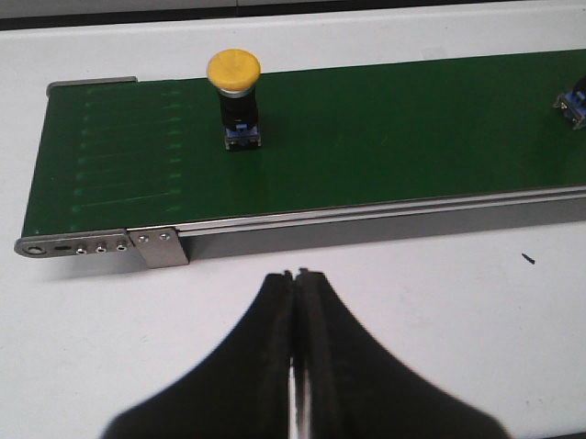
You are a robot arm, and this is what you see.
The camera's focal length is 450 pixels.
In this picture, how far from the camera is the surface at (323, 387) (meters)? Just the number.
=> 0.072
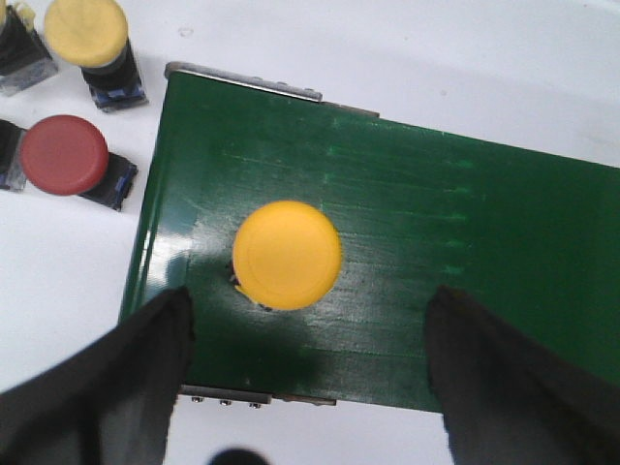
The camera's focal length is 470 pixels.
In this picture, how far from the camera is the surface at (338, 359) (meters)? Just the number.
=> 0.242
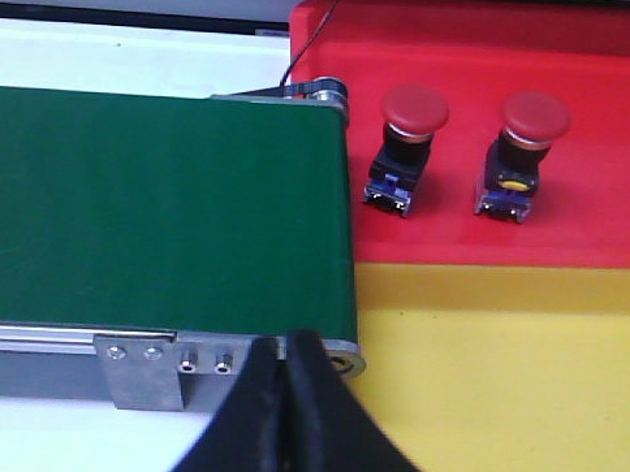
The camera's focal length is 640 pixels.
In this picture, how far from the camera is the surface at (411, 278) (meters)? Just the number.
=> 0.353
